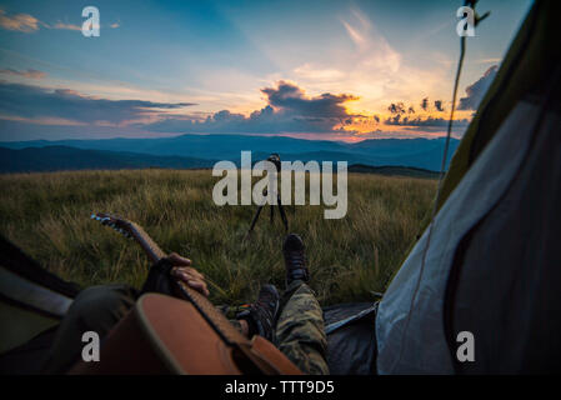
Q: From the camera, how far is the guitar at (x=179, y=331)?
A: 65.7 cm
